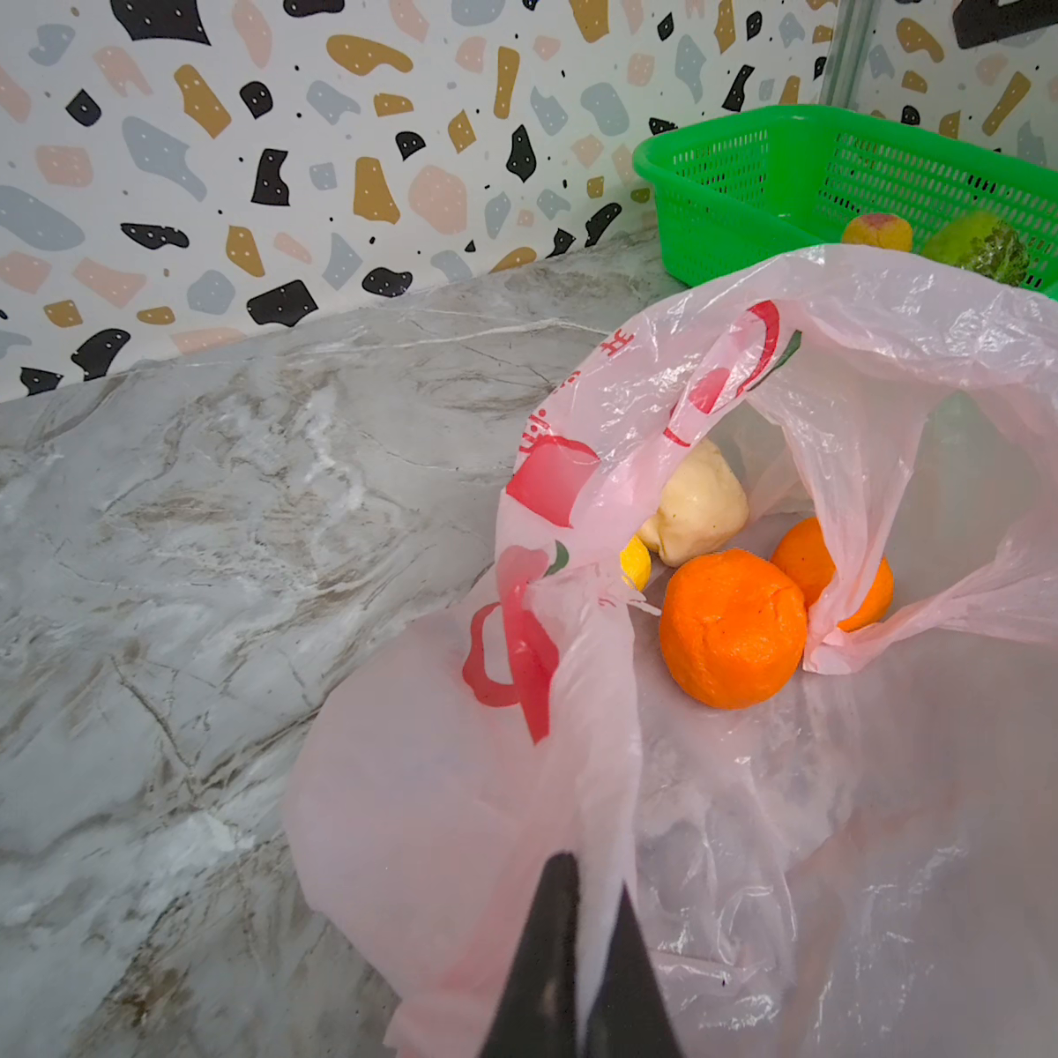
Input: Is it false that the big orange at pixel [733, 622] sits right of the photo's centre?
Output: No
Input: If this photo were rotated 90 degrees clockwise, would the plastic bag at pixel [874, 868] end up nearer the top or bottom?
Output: Bottom
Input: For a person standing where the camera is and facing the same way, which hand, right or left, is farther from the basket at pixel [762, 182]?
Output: Left
